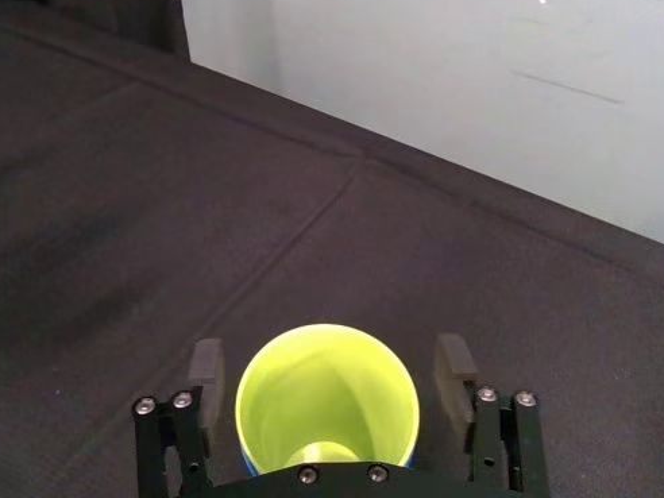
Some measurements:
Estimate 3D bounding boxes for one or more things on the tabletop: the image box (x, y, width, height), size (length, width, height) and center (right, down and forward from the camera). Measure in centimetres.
yellow-green cup: [235, 324, 185, 151]; [6.6, 4.7, 8.3]; [-0.4, 7.8, 24.2] cm

